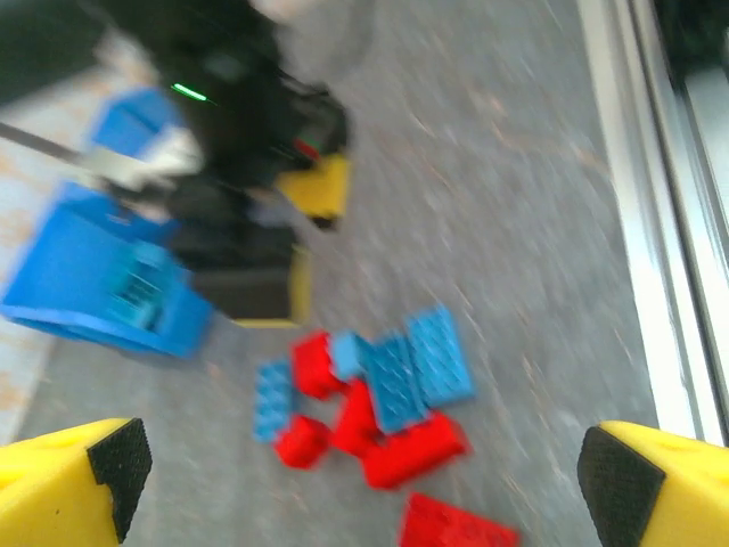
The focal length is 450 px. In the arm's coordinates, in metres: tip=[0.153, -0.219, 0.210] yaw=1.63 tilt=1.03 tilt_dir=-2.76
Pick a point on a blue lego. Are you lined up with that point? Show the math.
Blue lego: at (275, 382)
Going straight down, the gripper lands at: (543, 489)
Offset right in the image ~ -0.190 m
Offset up in the image ~ 0.084 m
Image right, in the arm's axes = (cos(yaw), sin(yaw)) = (cos(1.63), sin(1.63)) = (-0.059, 0.998)
Image up, in the arm's axes = (-sin(yaw), cos(yaw)) = (-0.998, -0.059)
Move = offset right * image right + offset up * image up = -0.190 * (-0.059, 0.998) + 0.084 * (-0.998, -0.059) = (-0.073, -0.195) m
Target = tip + move = (0.153, -0.219) + (-0.073, -0.195) = (0.080, -0.414) m
Length of the move = sqrt((-0.073)**2 + (-0.195)**2) = 0.208 m
Lined up (within 0.02 m)? 0.208 >= 0.02, so no
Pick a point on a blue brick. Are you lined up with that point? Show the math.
Blue brick: at (441, 369)
Going straight down, the gripper lands at: (543, 489)
Offset right in the image ~ -0.049 m
Offset up in the image ~ 0.074 m
Image right, in the arm's axes = (cos(yaw), sin(yaw)) = (cos(1.63), sin(1.63)) = (-0.059, 0.998)
Image up, in the arm's axes = (-sin(yaw), cos(yaw)) = (-0.998, -0.059)
Move = offset right * image right + offset up * image up = -0.049 * (-0.059, 0.998) + 0.074 * (-0.998, -0.059) = (-0.071, -0.053) m
Target = tip + move = (0.153, -0.219) + (-0.071, -0.053) = (0.082, -0.272) m
Length of the move = sqrt((-0.071)**2 + (-0.053)**2) = 0.089 m
Lined up (within 0.02 m)? 0.089 >= 0.02, so no
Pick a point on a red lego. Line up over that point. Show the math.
Red lego: at (424, 447)
Going straight down, the gripper lands at: (543, 489)
Offset right in the image ~ -0.059 m
Offset up in the image ~ 0.025 m
Image right, in the arm's axes = (cos(yaw), sin(yaw)) = (cos(1.63), sin(1.63)) = (-0.059, 0.998)
Image up, in the arm's axes = (-sin(yaw), cos(yaw)) = (-0.998, -0.059)
Move = offset right * image right + offset up * image up = -0.059 * (-0.059, 0.998) + 0.025 * (-0.998, -0.059) = (-0.021, -0.060) m
Target = tip + move = (0.153, -0.219) + (-0.021, -0.060) = (0.132, -0.279) m
Length of the move = sqrt((-0.021)**2 + (-0.060)**2) = 0.064 m
Lined up before moving (within 0.02 m)? 0.064 >= 0.02, so no
